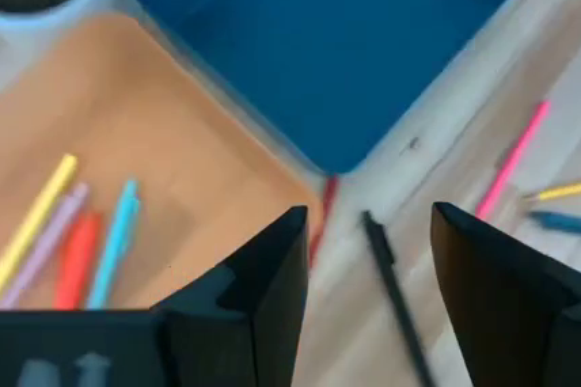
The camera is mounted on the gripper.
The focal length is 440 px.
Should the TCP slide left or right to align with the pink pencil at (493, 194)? Right, that's it.
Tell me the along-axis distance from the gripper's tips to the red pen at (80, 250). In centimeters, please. Still 14.7 centimeters.
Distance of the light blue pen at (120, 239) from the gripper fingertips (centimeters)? It measures 23.8 centimeters.
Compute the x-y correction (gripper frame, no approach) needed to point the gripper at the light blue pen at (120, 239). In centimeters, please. It's 14.9 centimeters left and 10.2 centimeters down in the gripper's frame.
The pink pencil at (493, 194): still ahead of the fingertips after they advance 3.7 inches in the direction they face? Yes
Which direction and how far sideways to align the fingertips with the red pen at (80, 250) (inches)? 6.8 inches left or so.
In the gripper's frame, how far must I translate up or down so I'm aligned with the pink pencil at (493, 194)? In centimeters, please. The up/down offset of the pink pencil at (493, 194) from the tool axis, in the gripper frame, is 9.3 centimeters down.
